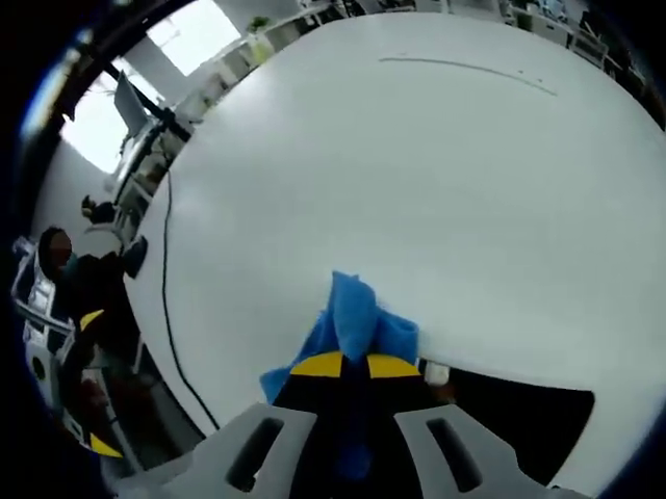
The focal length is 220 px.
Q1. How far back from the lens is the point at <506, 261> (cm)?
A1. around 11.9 cm

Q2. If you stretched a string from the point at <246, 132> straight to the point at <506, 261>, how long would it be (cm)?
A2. around 36.6 cm

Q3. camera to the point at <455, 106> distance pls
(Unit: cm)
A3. around 17.3 cm

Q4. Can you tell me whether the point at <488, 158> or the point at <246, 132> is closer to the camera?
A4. the point at <488, 158>

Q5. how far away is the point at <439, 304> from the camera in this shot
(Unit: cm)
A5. around 12.7 cm

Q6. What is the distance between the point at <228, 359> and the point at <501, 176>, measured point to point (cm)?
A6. around 28.2 cm

